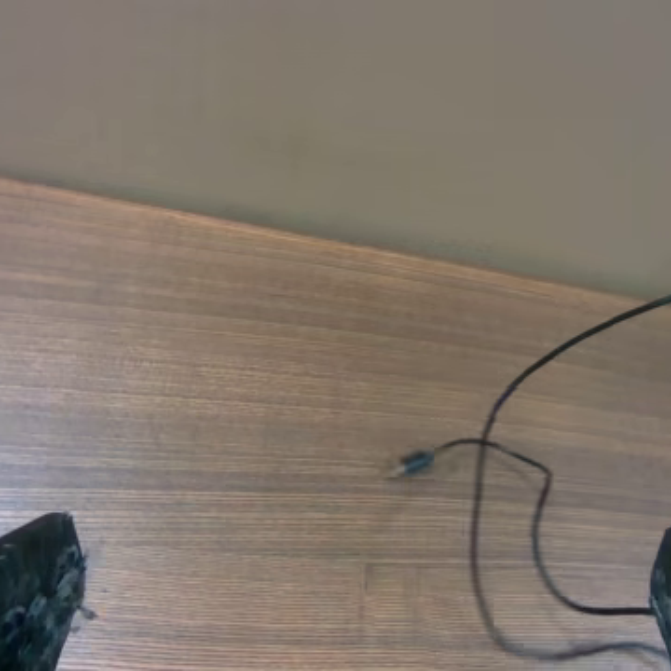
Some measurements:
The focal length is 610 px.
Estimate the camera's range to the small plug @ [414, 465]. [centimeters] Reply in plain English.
I'd say 44.9 cm.
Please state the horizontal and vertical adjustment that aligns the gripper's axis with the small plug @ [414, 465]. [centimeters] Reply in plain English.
Go 2.9 cm right and 21.1 cm down.
